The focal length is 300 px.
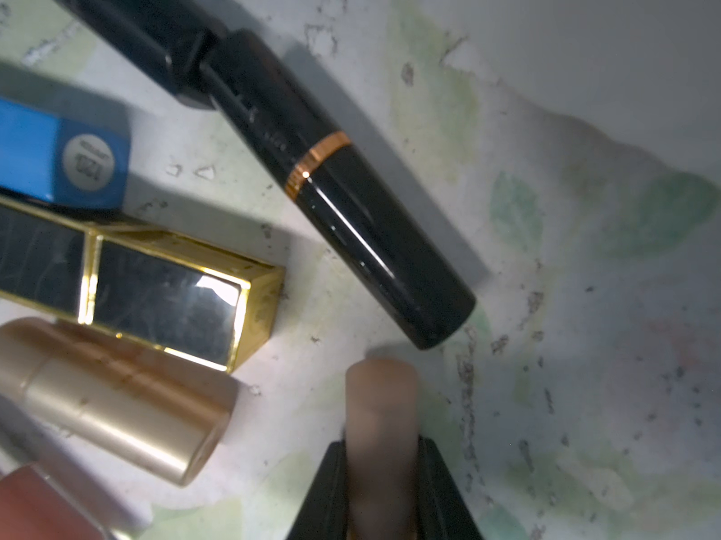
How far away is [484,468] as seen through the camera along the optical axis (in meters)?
0.093

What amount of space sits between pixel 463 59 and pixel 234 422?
12.0 centimetres

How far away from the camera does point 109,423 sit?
81 millimetres

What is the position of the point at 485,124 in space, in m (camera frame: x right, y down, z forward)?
(0.034, -0.036, 0.081)

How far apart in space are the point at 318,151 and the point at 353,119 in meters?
0.022

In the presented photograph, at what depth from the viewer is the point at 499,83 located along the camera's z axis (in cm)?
7.9

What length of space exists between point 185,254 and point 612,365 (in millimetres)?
120

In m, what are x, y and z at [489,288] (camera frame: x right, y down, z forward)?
(0.037, 0.005, 0.086)

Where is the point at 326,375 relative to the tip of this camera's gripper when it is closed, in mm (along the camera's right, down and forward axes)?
(-15, -23, 0)

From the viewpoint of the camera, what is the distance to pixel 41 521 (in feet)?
0.310

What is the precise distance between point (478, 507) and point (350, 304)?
0.248ft

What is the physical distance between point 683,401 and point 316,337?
0.111 m

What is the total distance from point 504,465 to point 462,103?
10.1 cm

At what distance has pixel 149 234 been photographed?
8.0 centimetres

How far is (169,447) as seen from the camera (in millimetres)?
80

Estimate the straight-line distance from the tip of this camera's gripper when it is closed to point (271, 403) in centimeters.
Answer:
3.6

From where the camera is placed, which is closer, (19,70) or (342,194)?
(342,194)

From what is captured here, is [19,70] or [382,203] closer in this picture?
[382,203]

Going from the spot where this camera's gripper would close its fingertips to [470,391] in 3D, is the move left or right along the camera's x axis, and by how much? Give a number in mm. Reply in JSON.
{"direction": "right", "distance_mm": 29}

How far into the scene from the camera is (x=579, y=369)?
3.42 inches

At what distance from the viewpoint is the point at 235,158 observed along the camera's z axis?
0.088 meters

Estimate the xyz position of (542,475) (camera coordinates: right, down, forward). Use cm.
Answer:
(5.8, 6.1, 9.2)

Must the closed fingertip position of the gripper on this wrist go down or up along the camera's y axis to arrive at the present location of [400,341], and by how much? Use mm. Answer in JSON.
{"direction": "up", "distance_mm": 33}

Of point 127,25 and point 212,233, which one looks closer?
point 127,25

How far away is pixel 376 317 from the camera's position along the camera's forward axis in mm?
90
